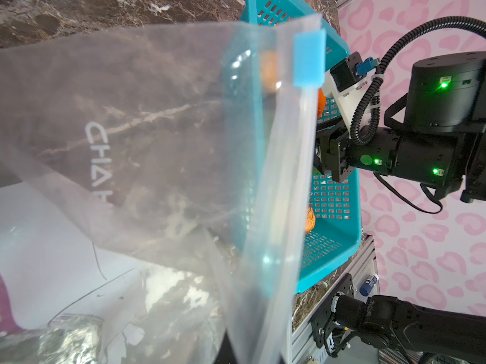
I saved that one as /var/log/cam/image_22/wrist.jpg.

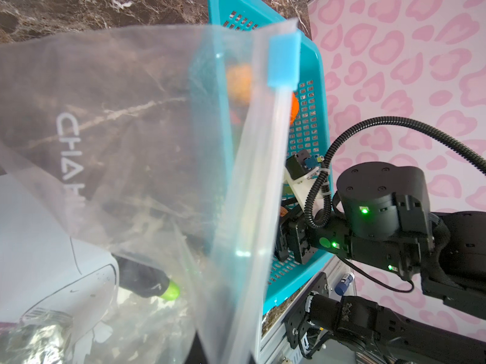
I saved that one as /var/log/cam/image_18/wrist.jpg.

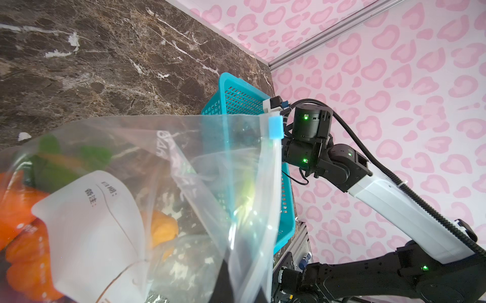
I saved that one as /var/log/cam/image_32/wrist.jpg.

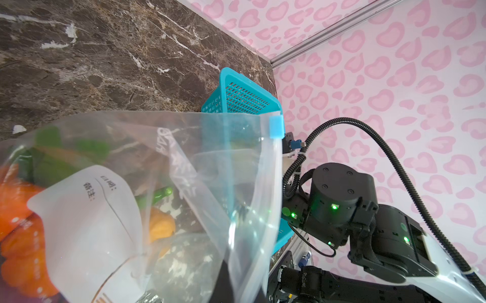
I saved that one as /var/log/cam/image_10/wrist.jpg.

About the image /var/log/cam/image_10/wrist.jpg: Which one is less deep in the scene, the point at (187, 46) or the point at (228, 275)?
Of the point at (228, 275) and the point at (187, 46), the one nearer the lens is the point at (228, 275).
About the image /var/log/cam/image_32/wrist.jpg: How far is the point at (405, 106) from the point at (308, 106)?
The distance separating the point at (405, 106) and the point at (308, 106) is roughly 507 mm.
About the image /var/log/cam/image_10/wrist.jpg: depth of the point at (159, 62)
Relative to the camera, the point at (159, 62) sits at a depth of 337 mm.
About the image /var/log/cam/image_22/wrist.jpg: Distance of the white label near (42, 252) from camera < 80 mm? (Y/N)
N
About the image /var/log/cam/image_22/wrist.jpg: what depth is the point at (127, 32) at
The range from the camera to the point at (127, 32) is 234 mm.
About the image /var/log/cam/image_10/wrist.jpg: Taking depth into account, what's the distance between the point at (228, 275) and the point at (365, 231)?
In the real scene, the point at (228, 275) and the point at (365, 231) are separated by 228 mm, point to point.
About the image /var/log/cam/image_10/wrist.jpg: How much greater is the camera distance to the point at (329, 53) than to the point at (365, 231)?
Along the optical axis, the point at (329, 53) is offset behind the point at (365, 231) by 480 mm.
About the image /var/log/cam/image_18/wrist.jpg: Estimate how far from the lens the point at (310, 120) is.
The point at (310, 120) appears at a camera distance of 404 mm.
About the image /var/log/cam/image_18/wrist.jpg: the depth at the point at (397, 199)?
The distance between the lens and the point at (397, 199) is 207 mm.
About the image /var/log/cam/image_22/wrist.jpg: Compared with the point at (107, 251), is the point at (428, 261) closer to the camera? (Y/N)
N
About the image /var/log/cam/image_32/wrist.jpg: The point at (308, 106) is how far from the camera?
By my estimate, the point at (308, 106) is 333 mm from the camera.
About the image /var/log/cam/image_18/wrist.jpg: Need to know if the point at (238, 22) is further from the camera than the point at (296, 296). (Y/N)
N
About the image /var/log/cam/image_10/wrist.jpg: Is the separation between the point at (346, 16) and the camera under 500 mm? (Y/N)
N
